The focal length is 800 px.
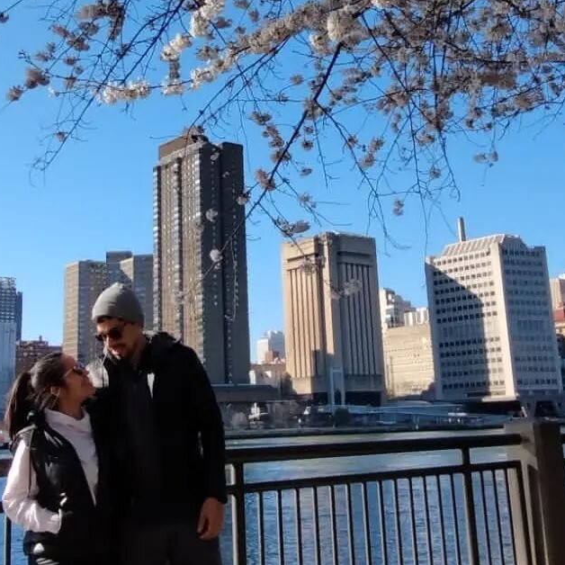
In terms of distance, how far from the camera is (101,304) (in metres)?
2.86

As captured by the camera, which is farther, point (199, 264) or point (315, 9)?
point (199, 264)

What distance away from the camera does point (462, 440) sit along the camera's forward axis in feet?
13.6

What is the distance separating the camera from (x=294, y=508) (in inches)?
149

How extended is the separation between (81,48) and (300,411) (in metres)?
55.4

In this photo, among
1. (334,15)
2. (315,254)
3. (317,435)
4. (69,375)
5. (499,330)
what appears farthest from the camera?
(499,330)

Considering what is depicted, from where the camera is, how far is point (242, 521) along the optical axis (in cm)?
335

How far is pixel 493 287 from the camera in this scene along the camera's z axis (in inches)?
1158

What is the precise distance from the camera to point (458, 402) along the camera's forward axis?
68896mm

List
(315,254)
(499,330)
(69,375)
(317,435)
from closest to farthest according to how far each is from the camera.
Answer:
(69,375) → (315,254) → (317,435) → (499,330)

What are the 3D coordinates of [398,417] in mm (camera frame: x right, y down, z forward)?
(8570, 10048, 60096)

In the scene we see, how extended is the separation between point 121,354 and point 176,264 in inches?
128

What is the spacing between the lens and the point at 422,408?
63.3 meters

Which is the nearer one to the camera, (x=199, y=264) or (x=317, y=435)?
(x=199, y=264)

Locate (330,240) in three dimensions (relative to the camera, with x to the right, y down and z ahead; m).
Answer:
(0.30, -0.27, 5.08)

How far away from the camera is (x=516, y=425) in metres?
4.54

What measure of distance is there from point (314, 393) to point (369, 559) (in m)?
50.7

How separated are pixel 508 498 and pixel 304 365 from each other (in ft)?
113

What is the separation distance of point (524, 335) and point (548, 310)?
4563mm

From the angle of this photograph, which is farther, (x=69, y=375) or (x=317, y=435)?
(x=317, y=435)

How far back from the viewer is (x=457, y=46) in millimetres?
4901

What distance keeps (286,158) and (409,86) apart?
0.93 meters

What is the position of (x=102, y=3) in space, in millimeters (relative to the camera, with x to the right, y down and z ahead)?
(-992, -1533, 4318)
